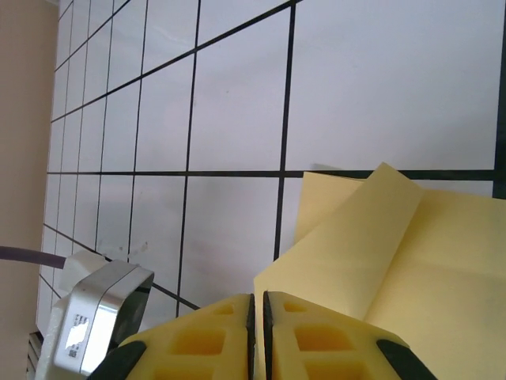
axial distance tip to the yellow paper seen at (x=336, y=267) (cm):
4.3
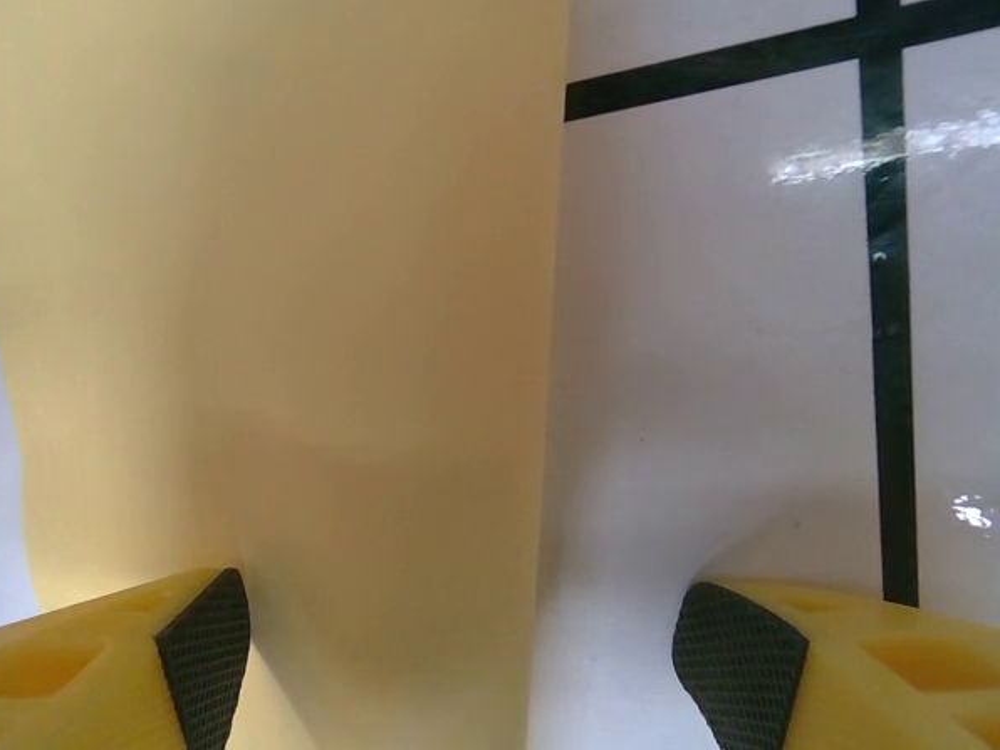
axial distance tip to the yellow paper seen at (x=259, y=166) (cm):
1.5
